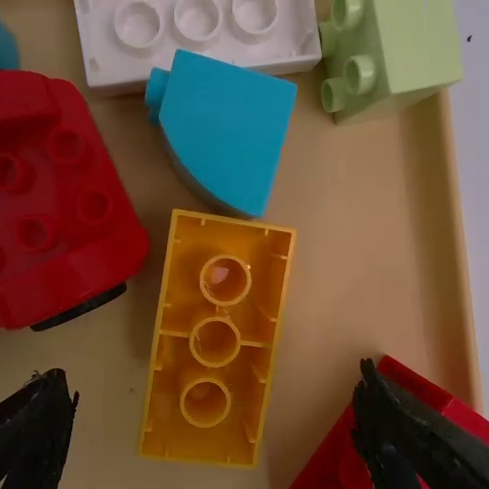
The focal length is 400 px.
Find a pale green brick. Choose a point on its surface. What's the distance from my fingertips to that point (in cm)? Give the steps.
Where the fingertips would meet: pixel (210, 392), depth ≈ 9.5 cm
Pale green brick: pixel (403, 52), depth ≈ 9.7 cm
Forward = object depth - fingertip depth = 9.7 - 9.5 = 0.2 cm
Right of the fingertips ≈ 4.7 cm
Down from the fingertips ≈ -8.2 cm
Straight-line distance = √(forward² + right² + down²) = √(0.2² + 4.7² + (-8.2)²) = 9.5 cm
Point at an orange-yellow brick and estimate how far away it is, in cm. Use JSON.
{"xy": [215, 341], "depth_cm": 10.9}
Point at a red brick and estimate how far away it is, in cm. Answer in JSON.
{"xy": [332, 448], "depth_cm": 12.7}
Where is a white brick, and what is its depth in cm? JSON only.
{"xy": [200, 31], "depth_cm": 11.2}
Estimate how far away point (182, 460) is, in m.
0.103
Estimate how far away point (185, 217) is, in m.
0.105
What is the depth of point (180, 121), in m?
0.094
